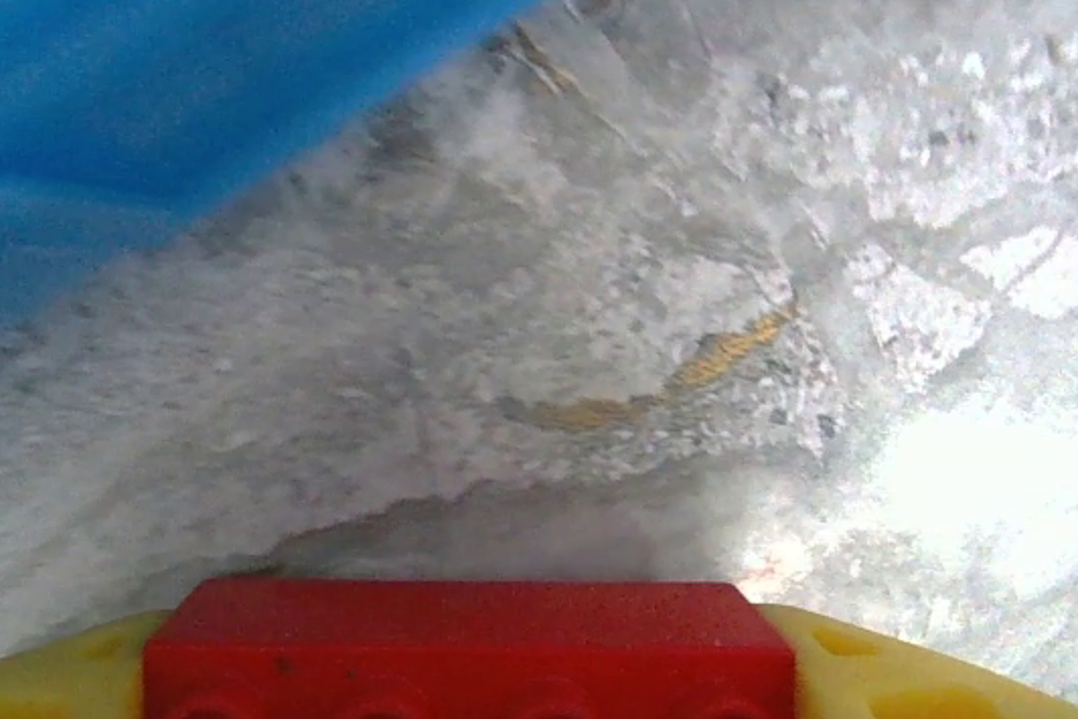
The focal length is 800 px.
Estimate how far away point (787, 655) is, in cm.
7.4
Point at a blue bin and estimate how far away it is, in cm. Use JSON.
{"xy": [45, 67], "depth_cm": 4.4}
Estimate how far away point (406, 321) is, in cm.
9.8
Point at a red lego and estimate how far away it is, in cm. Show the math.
Position in the image: (325, 713)
Endpoints: (144, 712), (791, 712)
Size in the image = 791 - 144 = 647 px
True size ≈ 6.1 cm
Distance from the camera = focal length × true size / size in the image = 800 × 6.1 / 647 = 7.5 cm
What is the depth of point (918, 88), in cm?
9.9
